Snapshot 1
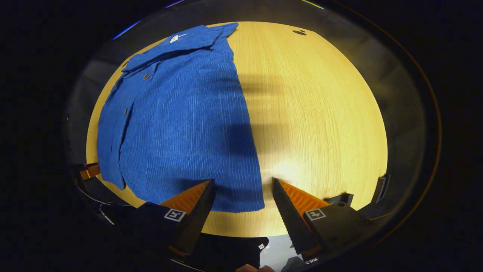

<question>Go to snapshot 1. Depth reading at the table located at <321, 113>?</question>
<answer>I'd say 149 millimeters.</answer>
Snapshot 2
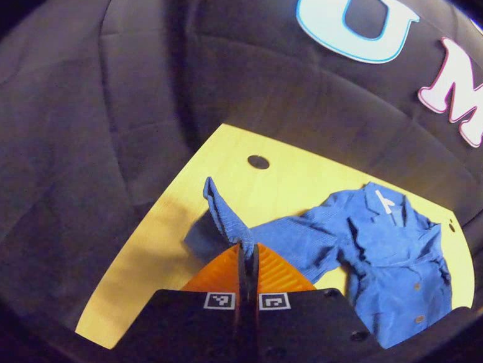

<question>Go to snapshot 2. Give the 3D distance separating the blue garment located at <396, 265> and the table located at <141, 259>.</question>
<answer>My estimate is 462 millimeters.</answer>
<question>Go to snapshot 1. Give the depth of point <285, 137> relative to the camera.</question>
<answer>That's 142 millimeters.</answer>
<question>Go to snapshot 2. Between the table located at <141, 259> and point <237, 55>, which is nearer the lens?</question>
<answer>That's the table located at <141, 259>.</answer>
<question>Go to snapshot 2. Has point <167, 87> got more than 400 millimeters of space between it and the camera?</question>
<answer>yes</answer>
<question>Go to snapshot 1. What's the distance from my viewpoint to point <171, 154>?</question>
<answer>Somewhere near 139 millimeters.</answer>
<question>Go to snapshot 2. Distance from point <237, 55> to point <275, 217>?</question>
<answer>The distance is about 437 millimeters.</answer>
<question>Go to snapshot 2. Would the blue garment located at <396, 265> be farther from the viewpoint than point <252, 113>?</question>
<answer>no</answer>
